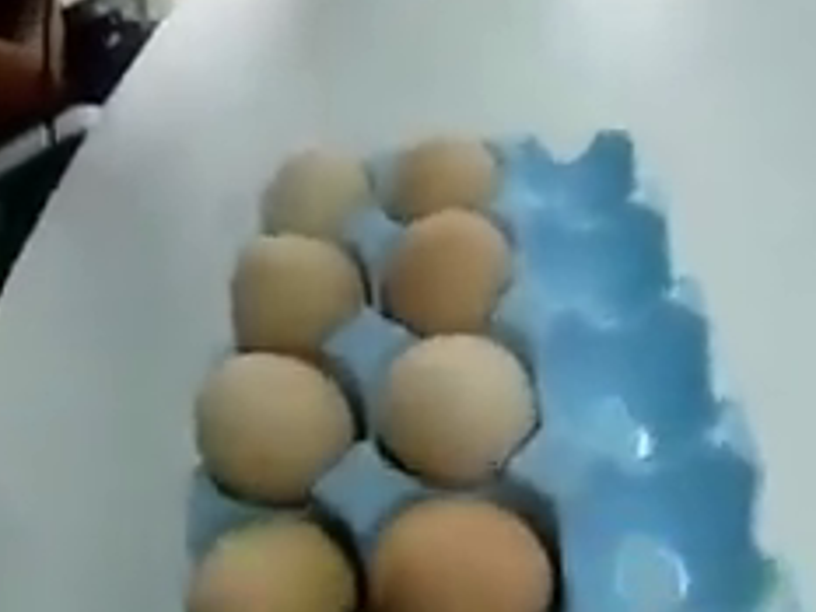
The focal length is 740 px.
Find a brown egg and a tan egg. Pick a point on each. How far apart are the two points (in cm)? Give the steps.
Brown egg: at (464, 575), depth: about 14.1 cm
Tan egg: at (446, 278), depth: about 20.0 cm
Offset across the image: about 6.3 cm
Depth offset = 20.0 - 14.1 = 5.9 cm
Total distance = sqrt(offset across the image^2 + depth offset^2) = sqrt(6.3^2 + 5.9^2) = 8.6 cm
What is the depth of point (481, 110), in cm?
34.0
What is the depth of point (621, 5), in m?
0.408
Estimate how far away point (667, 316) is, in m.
0.201
